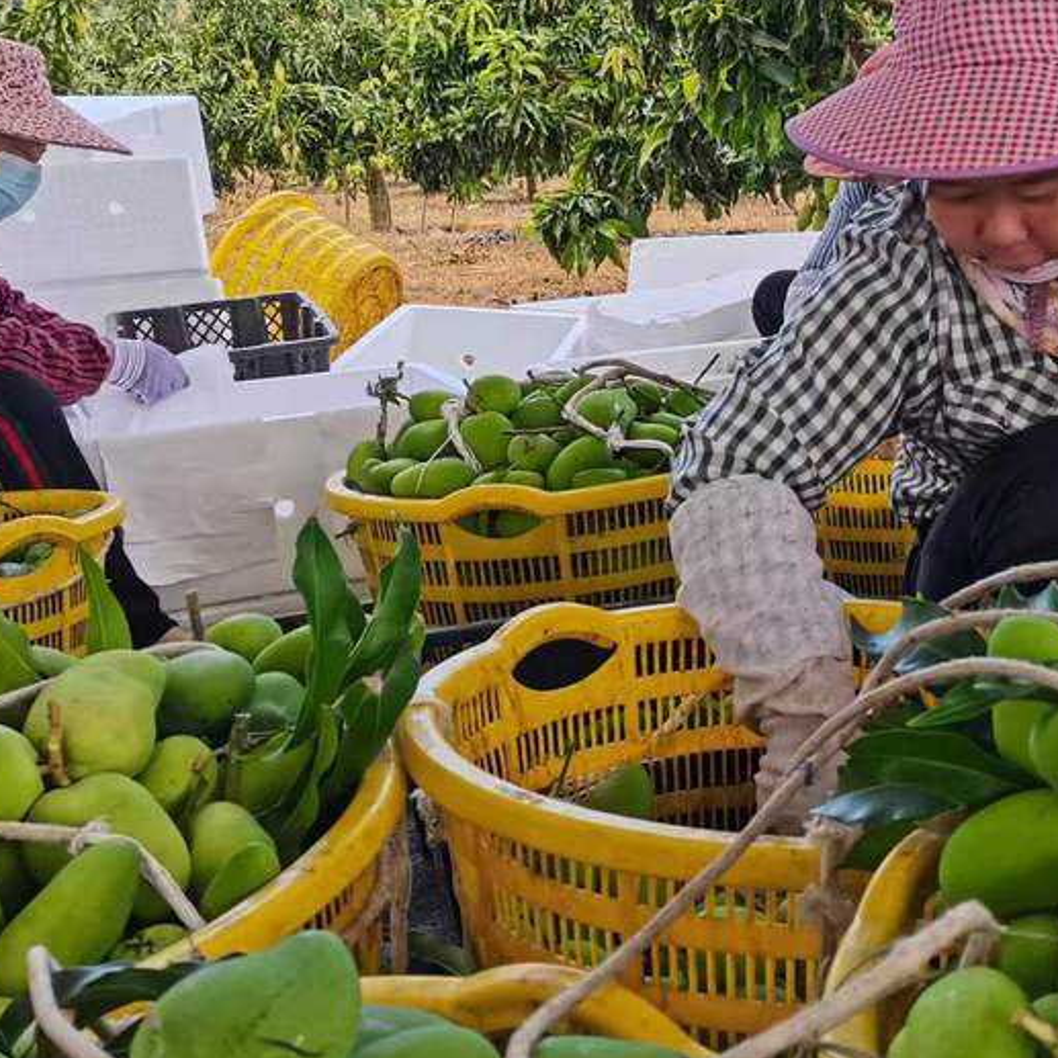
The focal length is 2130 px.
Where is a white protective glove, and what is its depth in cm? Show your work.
Pixel: (766, 625)
Opposite edges: (727, 479), (819, 803)
Size in the image = √((819 − 727)² + (803 − 479)²) = 337 px
Physical size ≈ 29.1 cm
Depth = focal length × physical size / size in the image = 2130 × 29.1 / 337 = 183.9 cm
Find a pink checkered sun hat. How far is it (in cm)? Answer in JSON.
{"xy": [997, 62], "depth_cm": 196.0}
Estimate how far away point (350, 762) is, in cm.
158.5
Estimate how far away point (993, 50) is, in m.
1.97
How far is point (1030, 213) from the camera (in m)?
1.99
